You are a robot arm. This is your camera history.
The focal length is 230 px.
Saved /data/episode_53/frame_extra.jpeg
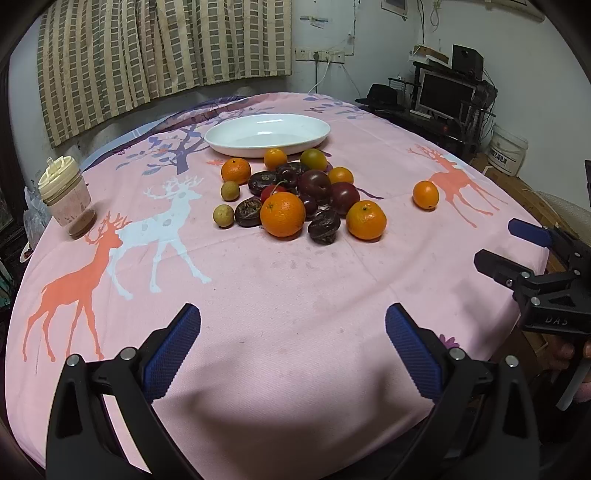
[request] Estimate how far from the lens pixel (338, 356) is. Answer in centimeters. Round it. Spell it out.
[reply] Fourteen centimetres
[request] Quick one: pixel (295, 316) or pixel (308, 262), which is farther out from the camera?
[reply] Pixel (308, 262)
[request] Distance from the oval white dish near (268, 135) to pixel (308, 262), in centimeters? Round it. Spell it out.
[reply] Thirty-seven centimetres
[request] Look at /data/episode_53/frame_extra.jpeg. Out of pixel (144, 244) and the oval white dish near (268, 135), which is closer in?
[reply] Pixel (144, 244)
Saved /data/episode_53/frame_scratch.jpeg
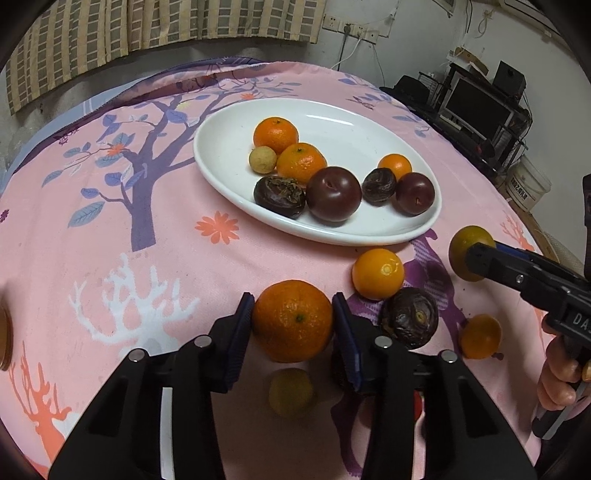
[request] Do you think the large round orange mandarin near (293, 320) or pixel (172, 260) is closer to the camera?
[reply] The large round orange mandarin near (293, 320)
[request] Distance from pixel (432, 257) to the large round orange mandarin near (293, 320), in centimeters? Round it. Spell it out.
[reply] Sixteen centimetres
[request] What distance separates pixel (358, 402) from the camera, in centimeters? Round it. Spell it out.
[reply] Eleven centimetres
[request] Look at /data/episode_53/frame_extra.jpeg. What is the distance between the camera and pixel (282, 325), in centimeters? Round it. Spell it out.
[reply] Sixteen centimetres
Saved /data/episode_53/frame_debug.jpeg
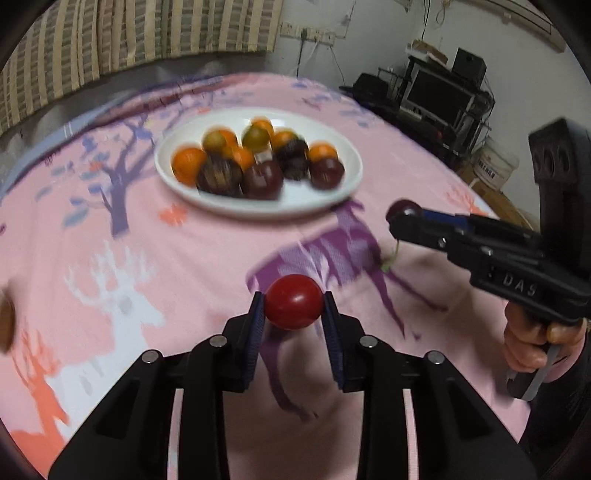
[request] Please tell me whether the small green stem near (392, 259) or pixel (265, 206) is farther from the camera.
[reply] The small green stem near (392, 259)
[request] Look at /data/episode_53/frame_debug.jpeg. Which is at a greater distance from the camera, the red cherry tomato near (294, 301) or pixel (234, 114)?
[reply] Pixel (234, 114)
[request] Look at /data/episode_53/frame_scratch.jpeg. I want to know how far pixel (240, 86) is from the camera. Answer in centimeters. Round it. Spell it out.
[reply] Thirty-eight centimetres
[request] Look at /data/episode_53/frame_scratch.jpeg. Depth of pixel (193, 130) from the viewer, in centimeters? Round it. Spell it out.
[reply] Twenty-five centimetres
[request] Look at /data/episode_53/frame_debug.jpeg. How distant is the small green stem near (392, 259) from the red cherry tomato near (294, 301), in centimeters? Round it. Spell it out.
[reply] Fifteen centimetres
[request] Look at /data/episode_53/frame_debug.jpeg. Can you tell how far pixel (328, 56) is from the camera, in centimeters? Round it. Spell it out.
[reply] Ninety-six centimetres
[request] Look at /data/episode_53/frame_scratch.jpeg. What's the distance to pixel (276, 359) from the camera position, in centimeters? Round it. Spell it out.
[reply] Eleven centimetres
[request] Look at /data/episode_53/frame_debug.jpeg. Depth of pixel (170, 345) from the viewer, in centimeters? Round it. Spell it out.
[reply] Thirteen centimetres
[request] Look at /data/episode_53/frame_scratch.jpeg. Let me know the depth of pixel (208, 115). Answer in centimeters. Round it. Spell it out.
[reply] Twenty-eight centimetres
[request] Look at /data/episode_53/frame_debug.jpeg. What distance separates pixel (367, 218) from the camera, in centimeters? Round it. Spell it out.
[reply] Twenty-four centimetres
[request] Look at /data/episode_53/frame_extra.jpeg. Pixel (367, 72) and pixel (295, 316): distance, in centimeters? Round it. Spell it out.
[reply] One hundred sixty-seven centimetres
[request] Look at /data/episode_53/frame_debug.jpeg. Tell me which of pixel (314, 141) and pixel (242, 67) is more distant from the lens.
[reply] Pixel (242, 67)
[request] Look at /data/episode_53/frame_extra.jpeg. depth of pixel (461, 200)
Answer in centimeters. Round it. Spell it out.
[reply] Twenty-eight centimetres
